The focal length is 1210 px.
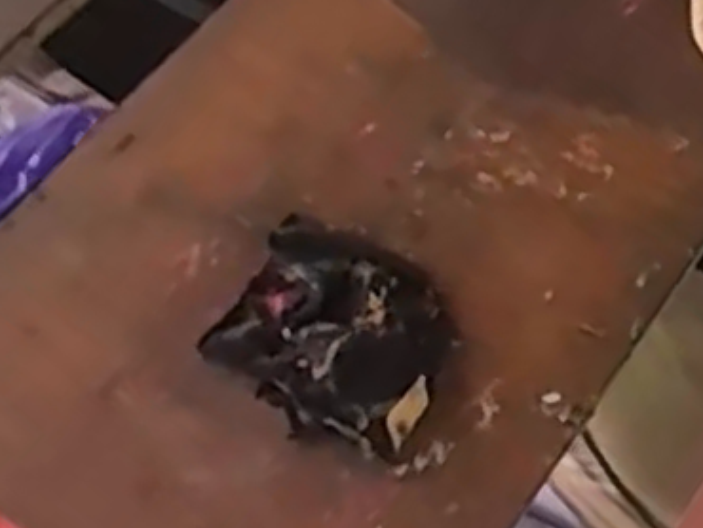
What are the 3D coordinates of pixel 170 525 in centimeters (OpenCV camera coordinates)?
(-10.0, 14.6, 69.4)

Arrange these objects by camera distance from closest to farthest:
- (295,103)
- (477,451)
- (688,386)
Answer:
(477,451)
(295,103)
(688,386)

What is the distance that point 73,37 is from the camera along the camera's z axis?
187.7 centimetres

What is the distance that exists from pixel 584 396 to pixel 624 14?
32.2 cm

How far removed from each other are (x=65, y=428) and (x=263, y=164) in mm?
210

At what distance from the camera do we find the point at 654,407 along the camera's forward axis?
3.962 feet

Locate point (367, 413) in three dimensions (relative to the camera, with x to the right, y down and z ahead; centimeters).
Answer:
(1.0, 8.5, 69.5)

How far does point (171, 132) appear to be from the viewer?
33.66 inches

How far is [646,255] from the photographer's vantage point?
743mm

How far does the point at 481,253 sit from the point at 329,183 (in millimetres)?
120

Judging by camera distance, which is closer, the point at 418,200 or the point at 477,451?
the point at 477,451

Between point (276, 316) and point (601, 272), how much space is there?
202 millimetres

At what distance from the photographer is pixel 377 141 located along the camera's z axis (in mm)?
830

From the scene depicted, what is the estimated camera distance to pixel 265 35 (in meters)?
0.87

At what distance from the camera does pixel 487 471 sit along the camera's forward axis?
26.85 inches

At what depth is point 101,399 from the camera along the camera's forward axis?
0.75m

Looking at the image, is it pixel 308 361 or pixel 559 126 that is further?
pixel 559 126

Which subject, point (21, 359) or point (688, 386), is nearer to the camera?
point (21, 359)

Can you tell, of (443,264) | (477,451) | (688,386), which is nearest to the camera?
(477,451)

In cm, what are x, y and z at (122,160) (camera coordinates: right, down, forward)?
(-15.3, -7.0, 84.9)

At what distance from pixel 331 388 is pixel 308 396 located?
16 mm

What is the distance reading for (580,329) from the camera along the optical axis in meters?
0.72

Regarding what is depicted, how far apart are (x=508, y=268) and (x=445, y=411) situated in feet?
0.35
